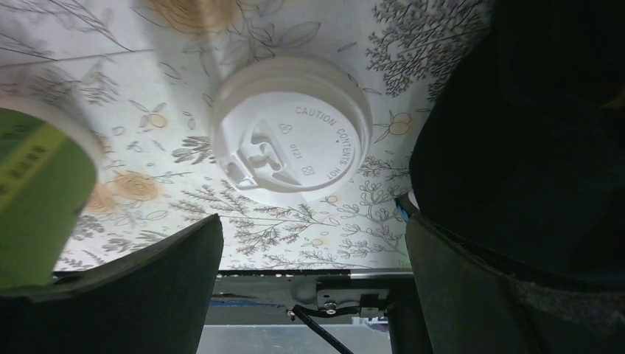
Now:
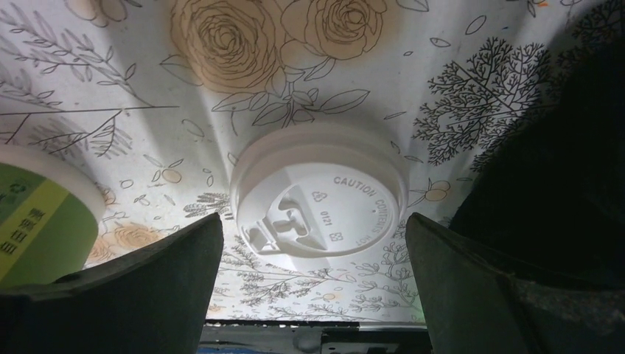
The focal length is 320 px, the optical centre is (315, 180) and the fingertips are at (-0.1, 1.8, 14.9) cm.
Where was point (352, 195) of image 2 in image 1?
[315, 125]
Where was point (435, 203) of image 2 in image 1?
[400, 137]
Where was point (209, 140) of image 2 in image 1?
[185, 82]
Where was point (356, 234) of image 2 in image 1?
[325, 166]
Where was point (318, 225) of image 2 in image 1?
[290, 159]
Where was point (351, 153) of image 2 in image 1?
[310, 84]
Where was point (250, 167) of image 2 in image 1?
[222, 104]
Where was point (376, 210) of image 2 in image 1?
[340, 140]
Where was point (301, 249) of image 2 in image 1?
[278, 185]
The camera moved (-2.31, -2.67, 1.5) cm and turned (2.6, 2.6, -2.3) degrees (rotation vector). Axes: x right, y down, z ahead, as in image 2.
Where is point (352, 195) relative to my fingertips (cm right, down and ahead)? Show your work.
Same point in image 1: (315, 125)
Lens distortion: small
With the camera's turn undone = (315, 125) rotated by (-2.6, -2.6, 2.3) degrees = (302, 140)
Shift in y = 140 - 195 = -55 px
Pixels from centre = 140 - 180 = -40 px
Depth = (focal length × move down - pixels from centre × move ahead) / shift = (320 × (-2.67) - (-40) × 1.5) / (-55) = (-854.4 - (-60)) / (-55) = -794.4 / (-55) = 14.4 cm
Right of the camera = (x - centre x) × depth / focal length = (352 - 315) × 14.4 / 320 = 1.7 cm
Down from the camera = (y - centre y) × depth / focal length = (195 - 180) × 14.4 / 320 = 0.7 cm
From the fingertips = (right, down, depth) - fingertips = (1.7, 0.7, 14.4) - (-0.1, 1.8, 14.9) = (1.8, -1.1, -0.5) cm
Would the fingertips close on that exact spot? maybe
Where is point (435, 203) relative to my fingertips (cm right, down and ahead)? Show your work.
Same point in image 1: (400, 137)
Lens distortion: small
With the camera's turn undone = (400, 137) rotated by (-2.6, -2.6, 2.3) degrees = (386, 155)
Shift in x = 386 - 435 = -49 px
Pixels from centre = 386 - 315 = 71 px
Depth = (focal length × move right - pixels from centre × move ahead) / shift = (320 × (-2.31) - 71 × 1.5) / (-49) = (-739.2 - 106.5) / (-49) = -845.7 / (-49) = 17.3 cm
Right of the camera = (x - centre x) × depth / focal length = (435 - 315) × 17.3 / 320 = 6.5 cm
Down from the camera = (y - centre y) × depth / focal length = (203 - 180) × 17.3 / 320 = 1.2 cm
From the fingertips = (right, down, depth) - fingertips = (6.5, 1.2, 17.3) - (-0.1, 1.8, 14.9) = (6.6, -0.6, 2.4) cm
Would the fingertips close on that exact spot? no
